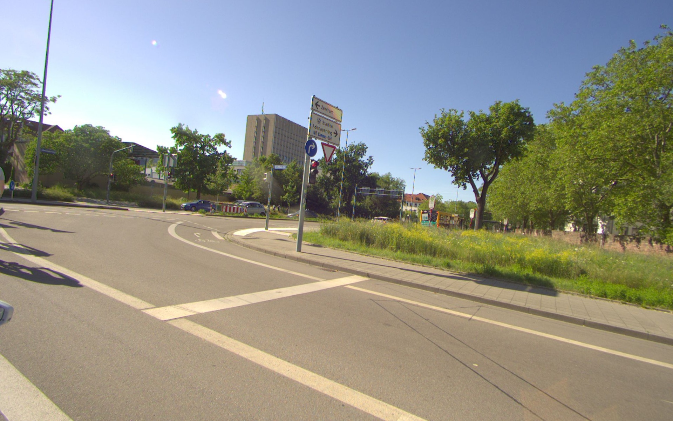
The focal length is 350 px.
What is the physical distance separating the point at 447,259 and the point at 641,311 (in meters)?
5.70

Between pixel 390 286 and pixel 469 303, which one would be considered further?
pixel 390 286

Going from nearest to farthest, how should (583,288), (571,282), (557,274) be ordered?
1. (583,288)
2. (571,282)
3. (557,274)

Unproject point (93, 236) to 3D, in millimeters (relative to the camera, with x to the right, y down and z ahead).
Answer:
(-7528, 489, 10642)

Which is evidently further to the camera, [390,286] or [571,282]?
[571,282]

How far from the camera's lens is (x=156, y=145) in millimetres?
50375

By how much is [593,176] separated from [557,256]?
28.6 m

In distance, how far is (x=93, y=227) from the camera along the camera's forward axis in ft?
41.7

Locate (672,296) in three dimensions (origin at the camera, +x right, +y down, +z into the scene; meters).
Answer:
(8.47, 1.86, 8.75)

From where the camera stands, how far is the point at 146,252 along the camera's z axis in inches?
357

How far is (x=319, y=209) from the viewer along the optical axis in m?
78.9

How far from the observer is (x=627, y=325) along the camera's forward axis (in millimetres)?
7036

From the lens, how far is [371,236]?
49.3ft

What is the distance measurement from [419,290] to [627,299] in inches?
221

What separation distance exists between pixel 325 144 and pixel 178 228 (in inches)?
326

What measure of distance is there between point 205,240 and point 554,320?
37.7 ft

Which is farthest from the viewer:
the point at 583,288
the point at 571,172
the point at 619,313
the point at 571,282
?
the point at 571,172

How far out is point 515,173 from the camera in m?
52.6

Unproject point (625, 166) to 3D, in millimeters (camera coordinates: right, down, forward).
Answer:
(32529, -5774, 39089)

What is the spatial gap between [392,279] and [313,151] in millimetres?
5314

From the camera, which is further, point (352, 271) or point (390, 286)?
point (352, 271)

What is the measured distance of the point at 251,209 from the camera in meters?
36.9

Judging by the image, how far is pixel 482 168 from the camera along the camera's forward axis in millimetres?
26147
